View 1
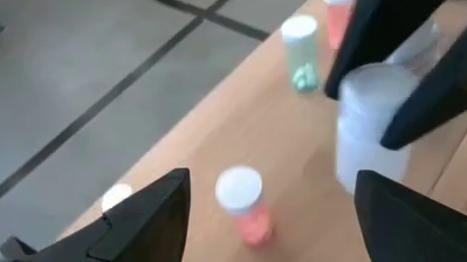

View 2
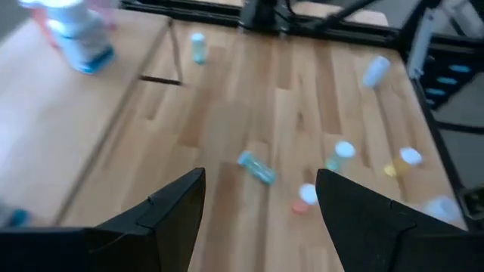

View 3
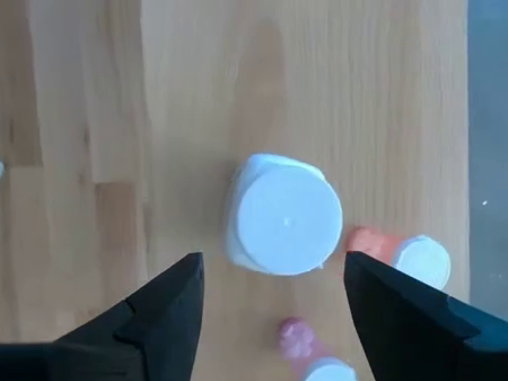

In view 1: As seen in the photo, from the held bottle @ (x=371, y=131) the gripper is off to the left.
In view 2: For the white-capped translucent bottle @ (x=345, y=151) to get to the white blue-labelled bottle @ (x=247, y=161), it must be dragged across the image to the left.
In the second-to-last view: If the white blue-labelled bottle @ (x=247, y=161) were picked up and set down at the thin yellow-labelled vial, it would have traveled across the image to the right.
